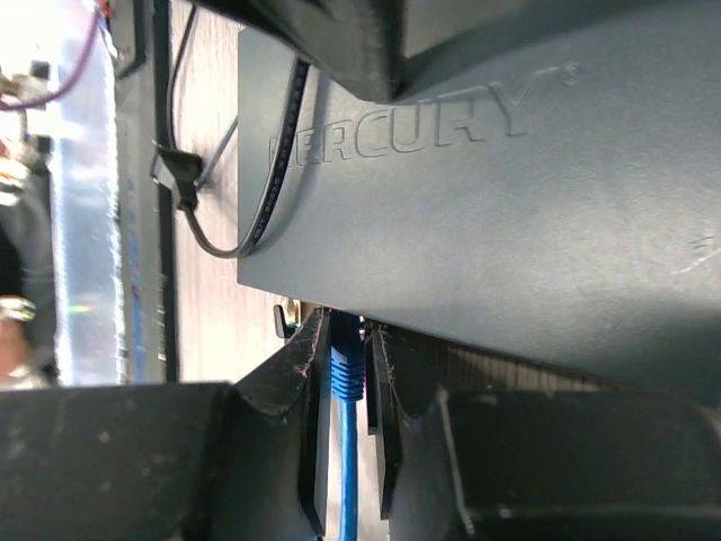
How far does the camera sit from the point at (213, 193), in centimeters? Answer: Close to 25.3 centimeters.
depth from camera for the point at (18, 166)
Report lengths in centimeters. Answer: Maybe 82.7 centimeters.
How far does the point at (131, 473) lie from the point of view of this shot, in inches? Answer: 1.2 inches or so.
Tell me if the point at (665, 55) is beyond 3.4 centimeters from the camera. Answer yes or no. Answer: Yes.
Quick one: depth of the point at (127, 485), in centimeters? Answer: 3.0 centimeters.
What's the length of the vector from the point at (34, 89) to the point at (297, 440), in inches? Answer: It's about 35.5 inches.
